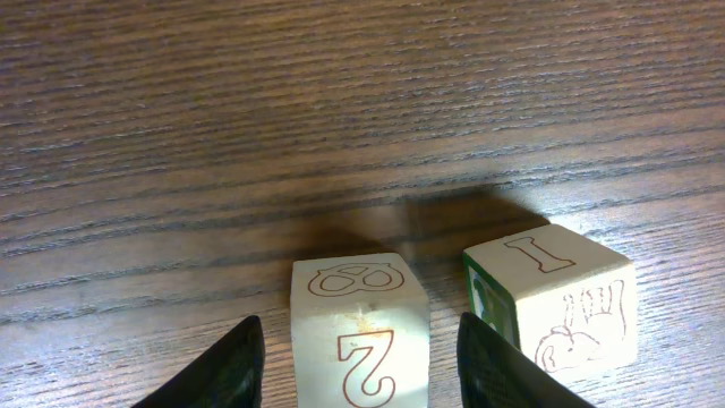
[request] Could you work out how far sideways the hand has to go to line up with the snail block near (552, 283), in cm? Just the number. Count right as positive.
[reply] +4.5
